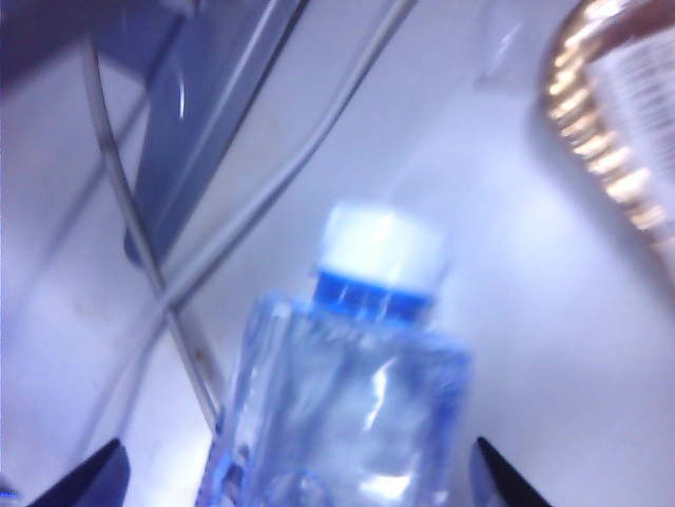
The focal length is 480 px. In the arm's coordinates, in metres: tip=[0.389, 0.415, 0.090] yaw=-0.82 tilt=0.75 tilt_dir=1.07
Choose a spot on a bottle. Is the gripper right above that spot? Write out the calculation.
Bottle: at (350, 393)
Going straight down, the gripper lands at: (344, 412)
Gap right in the picture ≈ 0.001 m
Gap up in the picture ≈ 0.006 m
Picture right, in the arm's axes = (cos(yaw), sin(yaw)) = (cos(-0.82), sin(-0.82)) = (0.682, -0.731)
Picture up, in the arm's axes = (-sin(yaw), cos(yaw)) = (0.731, 0.682)
Move = gap right * picture right + gap up * picture up = 0.001 * (0.682, -0.731) + 0.006 * (0.731, 0.682) = (0.005, 0.003) m
Target = tip + move = (0.389, 0.415) + (0.005, 0.003) = (0.394, 0.418) m
Distance to move = sqrt(0.005^2 + 0.003^2) = 0.006 m
Lined up (within 0.02 m)? 0.006 < 0.02, so yes
